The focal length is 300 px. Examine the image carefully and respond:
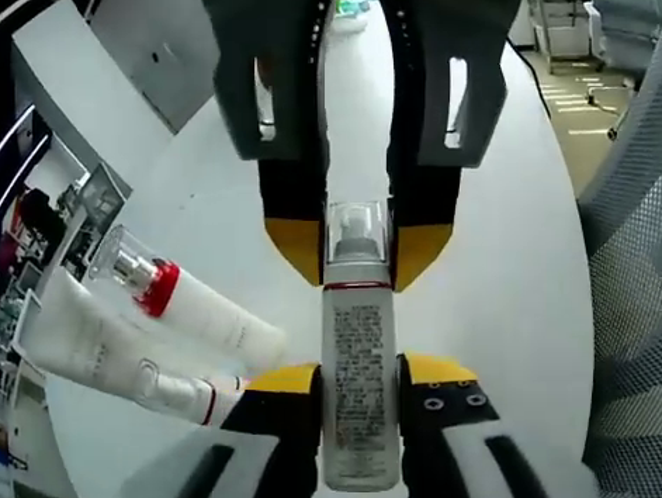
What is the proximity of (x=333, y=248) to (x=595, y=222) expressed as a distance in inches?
8.19

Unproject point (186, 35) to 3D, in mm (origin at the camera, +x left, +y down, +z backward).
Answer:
(1450, -1977, -2049)

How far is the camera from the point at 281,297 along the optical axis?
0.920ft

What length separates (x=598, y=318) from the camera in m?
0.14

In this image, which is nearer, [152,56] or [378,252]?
[378,252]

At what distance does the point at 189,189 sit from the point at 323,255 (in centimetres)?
55.8

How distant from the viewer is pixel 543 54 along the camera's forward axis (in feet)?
4.28

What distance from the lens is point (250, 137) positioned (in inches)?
3.29

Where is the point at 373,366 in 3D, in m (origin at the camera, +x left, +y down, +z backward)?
(-0.014, 0.041, -0.097)

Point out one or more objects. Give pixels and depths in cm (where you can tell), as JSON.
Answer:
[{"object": "white table", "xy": [503, 291], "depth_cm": 18.2}, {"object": "slim bottle", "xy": [359, 411], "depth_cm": 8.9}, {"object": "white tube", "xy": [108, 355]}, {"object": "red-collared bottle", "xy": [186, 298], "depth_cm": 17.1}]

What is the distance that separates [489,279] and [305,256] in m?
0.15

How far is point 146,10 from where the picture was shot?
5.848ft

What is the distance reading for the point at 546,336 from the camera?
0.492 ft

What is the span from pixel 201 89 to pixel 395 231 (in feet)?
10.70

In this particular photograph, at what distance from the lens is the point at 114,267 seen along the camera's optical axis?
14.2 centimetres

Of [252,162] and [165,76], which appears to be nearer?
[252,162]

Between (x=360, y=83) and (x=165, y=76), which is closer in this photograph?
(x=360, y=83)

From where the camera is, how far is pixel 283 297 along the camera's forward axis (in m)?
0.28
